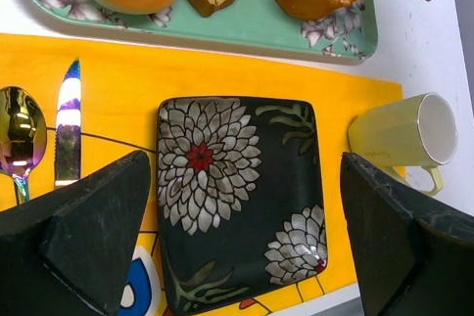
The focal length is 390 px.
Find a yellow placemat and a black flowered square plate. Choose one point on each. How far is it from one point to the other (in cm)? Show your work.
Yellow placemat: at (117, 74), depth ≈ 34.1 cm
Black flowered square plate: at (206, 162), depth ≈ 37.3 cm
Offset across the image ≈ 11.1 cm
Depth offset = 37.3 − 34.1 = 3.2 cm
Straight-line distance = √(offset across the image² + depth offset²) = √(11.1² + 3.2²) = 11.6 cm
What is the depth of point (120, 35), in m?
0.351
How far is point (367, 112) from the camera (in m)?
0.490
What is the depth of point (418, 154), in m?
0.418
